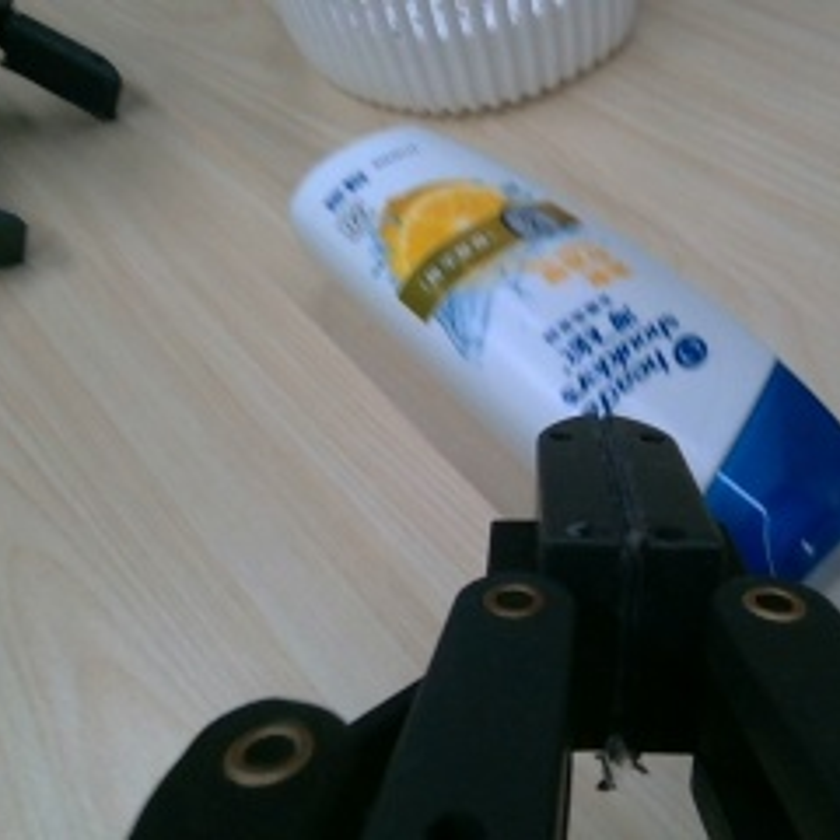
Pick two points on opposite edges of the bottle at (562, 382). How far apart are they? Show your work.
Real size: about 5.8 cm
Edge pixels: (511, 451), (654, 261)
Size in pixels = sqrt((654 - 511)^2 + (451 - 261)^2) = 238 px
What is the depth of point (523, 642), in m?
0.07
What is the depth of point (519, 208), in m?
0.19
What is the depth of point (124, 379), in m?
0.23
